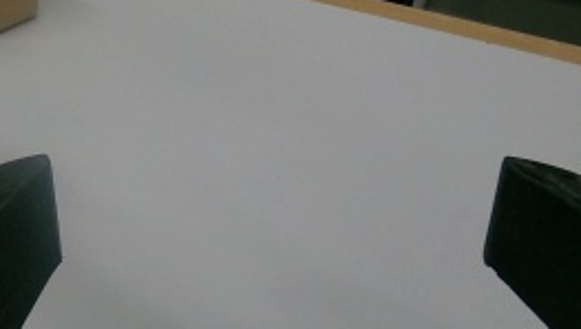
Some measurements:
pixel (127,160) camera range ... 23.0cm
true distance pixel (32,69) to pixel (241,270) ... 19.6cm
pixel (32,69) z distance from camera ... 28.1cm
pixel (431,58) rearward offset from pixel (29,327) ... 19.5cm
lens-to-pixel (469,107) distance ... 30.7cm
pixel (100,151) range from camera ... 23.3cm
pixel (241,270) range from camera ... 19.1cm
